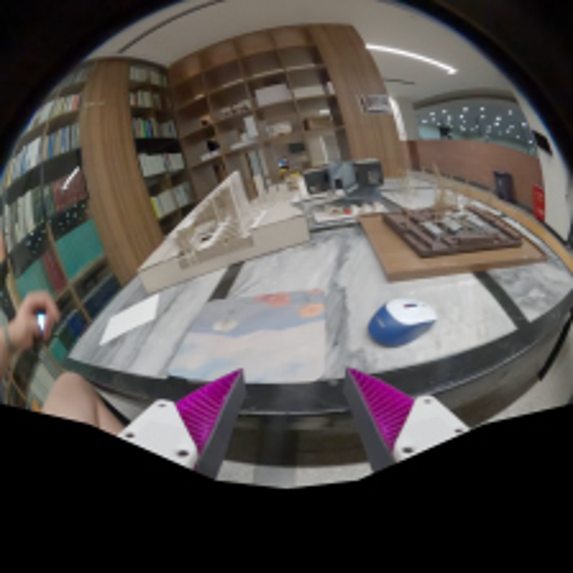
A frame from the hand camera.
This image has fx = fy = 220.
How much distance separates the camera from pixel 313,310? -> Roughly 379 mm
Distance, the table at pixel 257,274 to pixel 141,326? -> Roughly 320 mm
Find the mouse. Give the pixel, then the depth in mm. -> 402,321, 261 mm
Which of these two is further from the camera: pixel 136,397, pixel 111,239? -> Pixel 111,239
